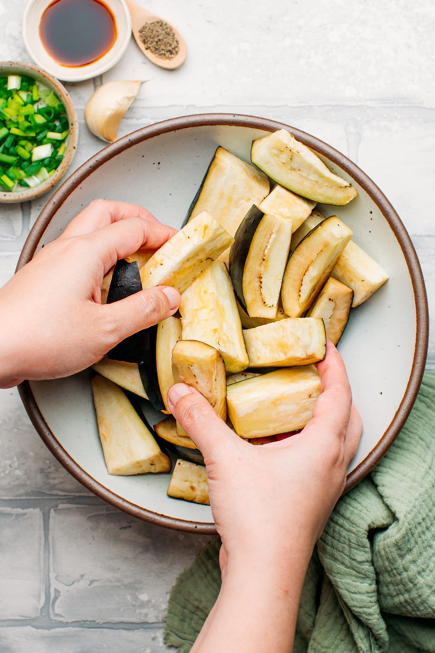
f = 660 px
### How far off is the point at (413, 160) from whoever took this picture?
About 47.8 cm

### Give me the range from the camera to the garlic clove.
About 44.6 cm

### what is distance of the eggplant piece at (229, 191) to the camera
About 41.8 cm

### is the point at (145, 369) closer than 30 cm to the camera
No

